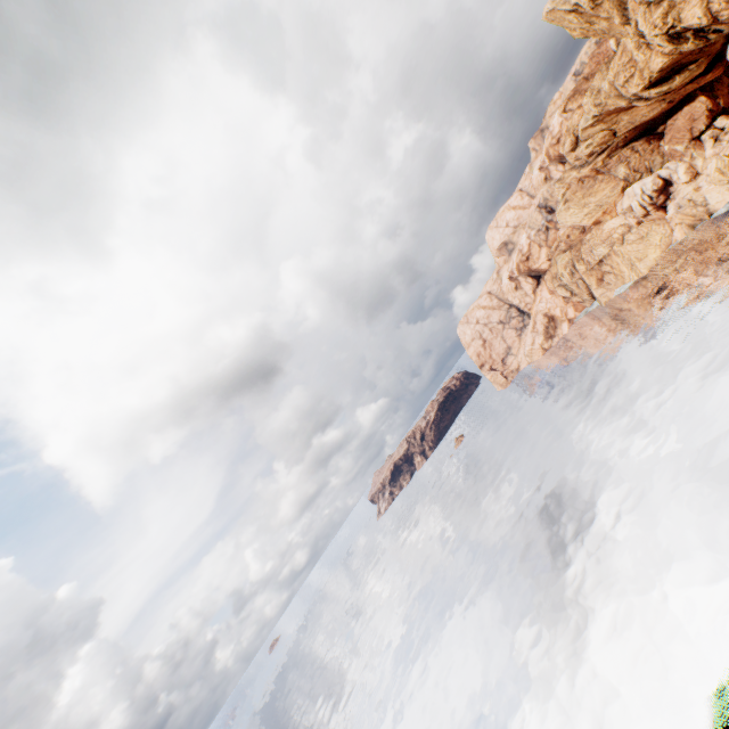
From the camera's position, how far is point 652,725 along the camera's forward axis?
87.7 feet

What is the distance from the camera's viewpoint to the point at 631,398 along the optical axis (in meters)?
56.1

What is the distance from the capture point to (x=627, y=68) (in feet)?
203

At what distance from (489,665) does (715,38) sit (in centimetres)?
8214

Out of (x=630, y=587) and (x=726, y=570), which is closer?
(x=726, y=570)

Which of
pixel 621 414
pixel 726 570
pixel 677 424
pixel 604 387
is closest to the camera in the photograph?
pixel 726 570

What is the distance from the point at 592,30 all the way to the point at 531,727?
9142 cm

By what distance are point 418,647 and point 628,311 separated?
79468 mm

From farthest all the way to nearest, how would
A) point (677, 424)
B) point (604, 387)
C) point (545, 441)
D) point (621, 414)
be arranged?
1. point (545, 441)
2. point (604, 387)
3. point (621, 414)
4. point (677, 424)

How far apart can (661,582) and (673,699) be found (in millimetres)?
9094

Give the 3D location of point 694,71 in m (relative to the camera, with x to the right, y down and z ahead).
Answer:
(52.70, -46.87, 58.25)

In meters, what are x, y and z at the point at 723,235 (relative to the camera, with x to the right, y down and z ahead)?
(61.22, -22.02, 62.09)

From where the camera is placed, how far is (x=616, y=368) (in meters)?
66.4

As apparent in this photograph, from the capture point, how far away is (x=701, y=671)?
85.6 ft

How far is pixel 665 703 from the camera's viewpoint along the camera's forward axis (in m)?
26.8

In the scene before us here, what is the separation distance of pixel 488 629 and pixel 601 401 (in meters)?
41.0

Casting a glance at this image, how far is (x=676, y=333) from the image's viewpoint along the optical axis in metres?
56.4

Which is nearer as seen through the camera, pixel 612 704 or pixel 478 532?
pixel 612 704

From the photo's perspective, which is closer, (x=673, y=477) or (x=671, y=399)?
(x=673, y=477)

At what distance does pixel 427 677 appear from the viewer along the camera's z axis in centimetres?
5803

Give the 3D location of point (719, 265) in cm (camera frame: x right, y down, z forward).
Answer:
(5585, -1551, 5738)

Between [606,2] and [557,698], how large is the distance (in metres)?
81.6

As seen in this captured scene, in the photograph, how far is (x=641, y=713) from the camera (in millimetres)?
27781
